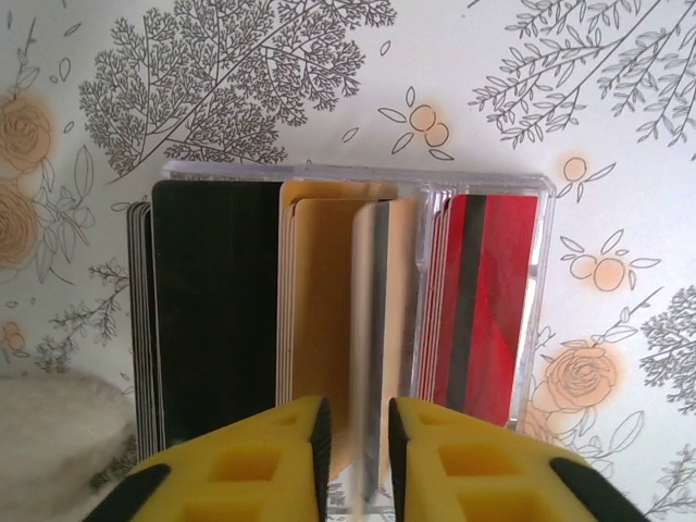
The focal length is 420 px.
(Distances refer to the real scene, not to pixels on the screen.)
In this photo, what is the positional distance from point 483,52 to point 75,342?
20.9 centimetres

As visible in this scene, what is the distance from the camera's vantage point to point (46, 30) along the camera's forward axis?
166 mm

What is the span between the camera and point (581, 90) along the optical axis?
149 millimetres

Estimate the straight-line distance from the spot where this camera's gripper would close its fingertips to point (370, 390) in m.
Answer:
0.030

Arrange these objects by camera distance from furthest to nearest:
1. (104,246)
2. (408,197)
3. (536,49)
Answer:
1. (104,246)
2. (536,49)
3. (408,197)

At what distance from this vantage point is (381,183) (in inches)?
4.72

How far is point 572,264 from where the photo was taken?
16.1 cm

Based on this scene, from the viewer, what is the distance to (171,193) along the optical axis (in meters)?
0.095

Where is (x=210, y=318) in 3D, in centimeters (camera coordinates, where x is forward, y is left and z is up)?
(10.4, 3.5, -1.4)

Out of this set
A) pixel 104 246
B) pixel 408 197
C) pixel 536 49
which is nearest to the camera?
pixel 408 197

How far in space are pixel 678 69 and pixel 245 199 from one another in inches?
6.04

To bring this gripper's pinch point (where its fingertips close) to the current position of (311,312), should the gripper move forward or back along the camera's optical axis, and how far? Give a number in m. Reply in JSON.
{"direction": "forward", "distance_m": 0.018}

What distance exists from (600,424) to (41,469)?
0.220m

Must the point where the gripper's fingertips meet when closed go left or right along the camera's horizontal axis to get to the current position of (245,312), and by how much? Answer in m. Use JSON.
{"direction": "left", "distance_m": 0.029}

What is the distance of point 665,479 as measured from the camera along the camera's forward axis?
6.78 inches

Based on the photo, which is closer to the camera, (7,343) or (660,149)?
(660,149)

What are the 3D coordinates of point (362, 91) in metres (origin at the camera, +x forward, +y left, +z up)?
(0.157, -0.004, 0.063)

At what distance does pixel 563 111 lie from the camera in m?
0.151

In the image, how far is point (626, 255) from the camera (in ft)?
0.518

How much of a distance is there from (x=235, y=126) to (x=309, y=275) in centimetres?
8.7

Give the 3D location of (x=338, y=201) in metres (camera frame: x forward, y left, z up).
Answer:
(0.111, 0.003, 0.016)

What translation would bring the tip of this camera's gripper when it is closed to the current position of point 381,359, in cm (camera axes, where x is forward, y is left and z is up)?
(2.5, -0.6, 0.7)

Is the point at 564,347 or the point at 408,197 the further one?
the point at 564,347

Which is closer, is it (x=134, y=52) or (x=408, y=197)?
(x=408, y=197)

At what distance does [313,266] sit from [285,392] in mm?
34

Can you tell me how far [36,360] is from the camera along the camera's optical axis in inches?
7.63

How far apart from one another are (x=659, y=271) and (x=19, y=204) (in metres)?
0.262
